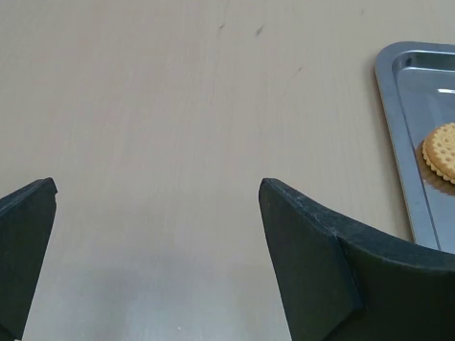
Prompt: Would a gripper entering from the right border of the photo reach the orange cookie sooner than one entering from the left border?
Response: yes

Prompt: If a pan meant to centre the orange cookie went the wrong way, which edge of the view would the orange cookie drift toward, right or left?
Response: right

